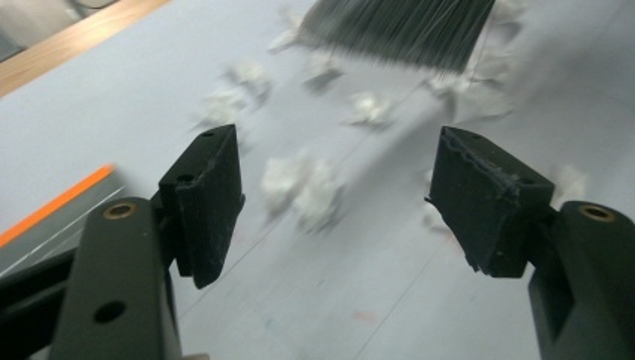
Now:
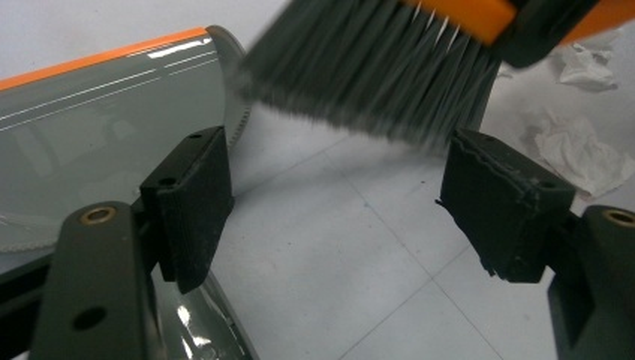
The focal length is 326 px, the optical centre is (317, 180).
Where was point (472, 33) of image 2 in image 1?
moved
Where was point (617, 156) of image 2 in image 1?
hidden
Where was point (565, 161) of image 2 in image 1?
hidden
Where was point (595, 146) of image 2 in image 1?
hidden
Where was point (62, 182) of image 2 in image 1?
out of view
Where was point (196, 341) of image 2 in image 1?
out of view
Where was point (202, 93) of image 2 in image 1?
hidden
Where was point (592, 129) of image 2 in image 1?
hidden
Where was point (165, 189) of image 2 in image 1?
on the gripper
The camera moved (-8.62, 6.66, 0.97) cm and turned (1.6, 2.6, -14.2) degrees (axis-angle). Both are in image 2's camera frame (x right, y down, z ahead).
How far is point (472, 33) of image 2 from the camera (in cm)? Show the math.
In image 1: it moved, so can't triangulate
Estimated depth ≈ 14.4 cm
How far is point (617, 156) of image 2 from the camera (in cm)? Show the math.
In image 1: hidden, so can't triangulate
Estimated depth ≈ 21.8 cm
